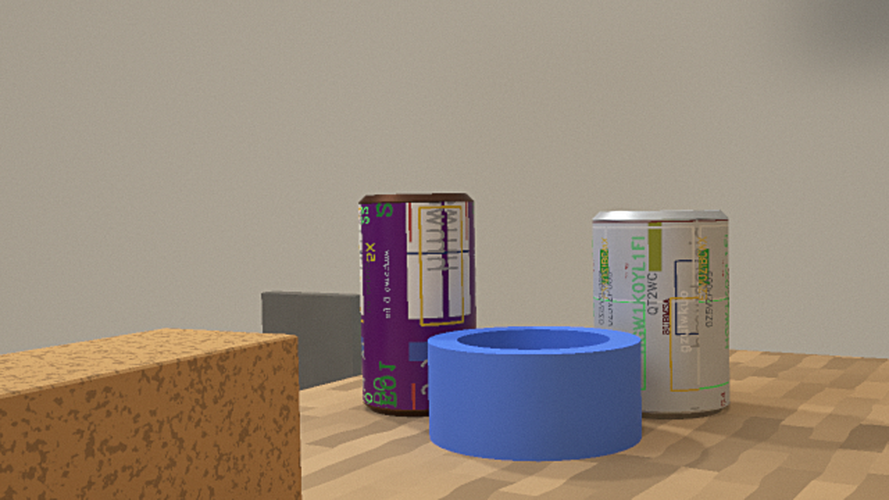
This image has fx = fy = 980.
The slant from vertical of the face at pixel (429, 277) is 0 deg.
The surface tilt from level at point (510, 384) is 90 deg.
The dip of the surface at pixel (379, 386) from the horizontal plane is 90 deg.
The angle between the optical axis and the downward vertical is 88 deg.
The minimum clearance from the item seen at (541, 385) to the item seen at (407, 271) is 0.010 metres.
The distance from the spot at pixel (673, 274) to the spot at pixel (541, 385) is 0.117 metres.
